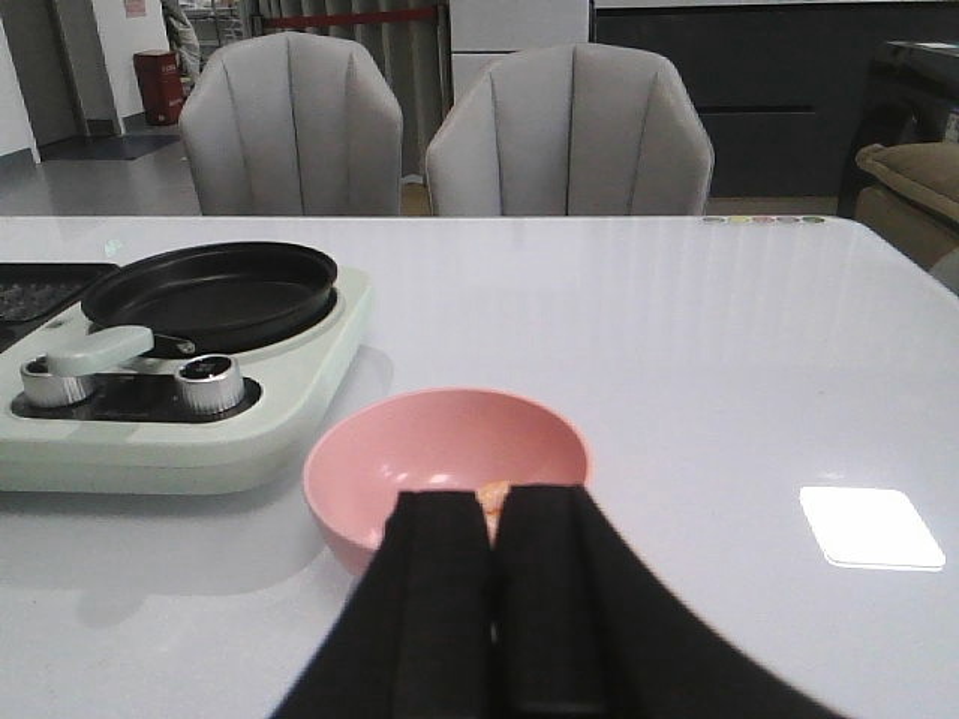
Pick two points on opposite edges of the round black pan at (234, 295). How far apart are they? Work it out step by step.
Physical size ≈ 15.3 cm
Edges: (85, 313), (332, 286)
Size in the image = √((332 - 85)² + (313 - 286)²) = 248 px
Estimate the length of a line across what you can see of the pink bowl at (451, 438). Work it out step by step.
Physical size ≈ 12.9 cm
Edges: (314, 510), (553, 413)
Size in the image = √((553 - 314)² + (510 - 413)²) = 258 px
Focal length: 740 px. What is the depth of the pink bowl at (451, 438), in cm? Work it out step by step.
Distance from the camera = focal length × physical size / size in the image = 740 × 12.9 / 258 = 37.0 cm
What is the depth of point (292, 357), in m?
0.44
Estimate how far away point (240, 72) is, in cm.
168.6
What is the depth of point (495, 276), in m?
0.72
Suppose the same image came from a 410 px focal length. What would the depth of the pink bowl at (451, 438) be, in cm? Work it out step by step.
Distance from the camera = focal length × physical size / size in the image = 410 × 12.9 / 258 = 20.5 cm
